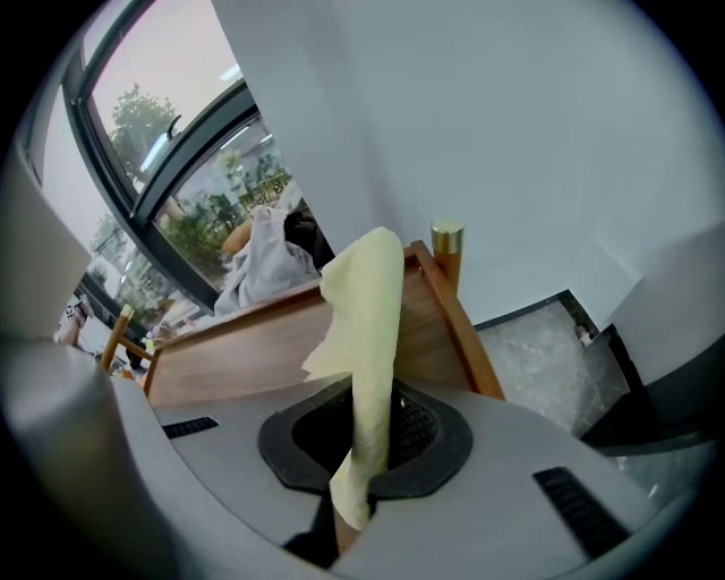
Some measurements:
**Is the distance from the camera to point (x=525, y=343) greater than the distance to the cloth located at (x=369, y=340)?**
yes

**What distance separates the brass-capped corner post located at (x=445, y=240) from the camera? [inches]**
about 4.4 inches

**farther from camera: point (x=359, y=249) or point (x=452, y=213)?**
point (x=452, y=213)

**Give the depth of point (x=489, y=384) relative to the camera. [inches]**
about 2.8 inches

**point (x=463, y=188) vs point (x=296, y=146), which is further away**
point (x=463, y=188)

